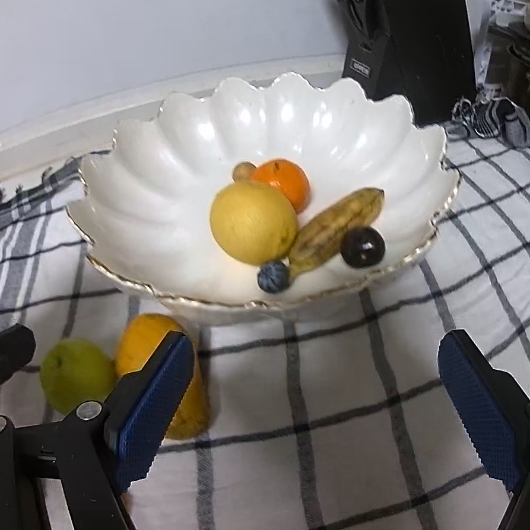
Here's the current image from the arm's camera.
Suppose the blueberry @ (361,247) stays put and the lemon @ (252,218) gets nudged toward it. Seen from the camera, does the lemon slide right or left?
right
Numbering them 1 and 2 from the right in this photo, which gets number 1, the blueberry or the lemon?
the blueberry
